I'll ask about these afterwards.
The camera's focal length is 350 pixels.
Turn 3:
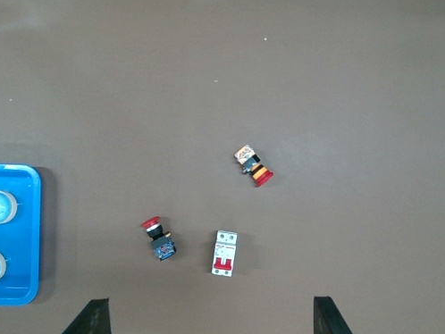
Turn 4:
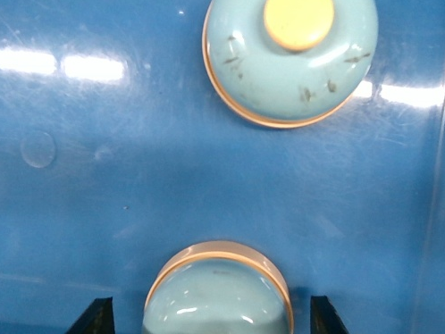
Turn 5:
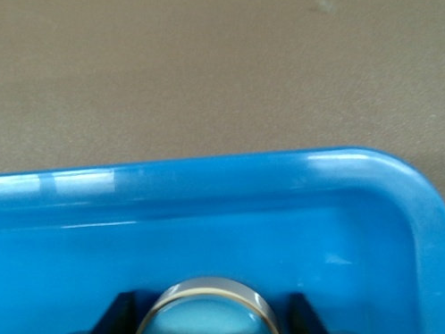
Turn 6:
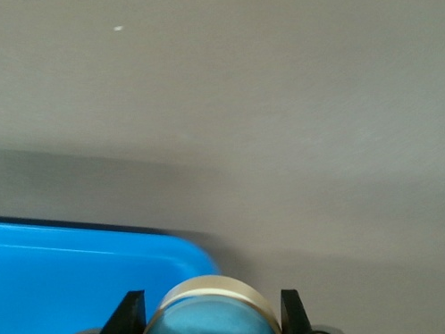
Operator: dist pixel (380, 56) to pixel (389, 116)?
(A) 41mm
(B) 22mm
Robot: A
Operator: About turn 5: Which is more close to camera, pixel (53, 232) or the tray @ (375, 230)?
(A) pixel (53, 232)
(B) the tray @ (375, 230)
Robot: B
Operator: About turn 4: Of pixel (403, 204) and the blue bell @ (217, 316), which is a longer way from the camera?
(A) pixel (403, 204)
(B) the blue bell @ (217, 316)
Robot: A
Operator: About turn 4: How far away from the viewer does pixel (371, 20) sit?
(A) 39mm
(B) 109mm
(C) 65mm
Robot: B
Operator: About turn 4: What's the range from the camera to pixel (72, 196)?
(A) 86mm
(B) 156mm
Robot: B
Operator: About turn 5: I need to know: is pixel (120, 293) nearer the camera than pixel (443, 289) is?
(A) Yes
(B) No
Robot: B
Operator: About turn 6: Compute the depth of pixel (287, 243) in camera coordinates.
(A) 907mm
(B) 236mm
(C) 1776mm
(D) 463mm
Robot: B
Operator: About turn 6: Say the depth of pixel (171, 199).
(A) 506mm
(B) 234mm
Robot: B
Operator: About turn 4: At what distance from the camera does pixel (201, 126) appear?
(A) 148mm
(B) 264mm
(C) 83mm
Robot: A
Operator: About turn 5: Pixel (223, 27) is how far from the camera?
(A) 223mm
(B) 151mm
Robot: B
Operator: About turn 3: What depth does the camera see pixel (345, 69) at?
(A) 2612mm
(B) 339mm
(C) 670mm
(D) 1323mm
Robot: C
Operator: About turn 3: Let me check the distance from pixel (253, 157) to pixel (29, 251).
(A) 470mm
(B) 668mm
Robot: A
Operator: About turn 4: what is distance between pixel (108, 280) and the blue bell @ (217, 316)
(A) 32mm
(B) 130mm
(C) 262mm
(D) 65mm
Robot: D
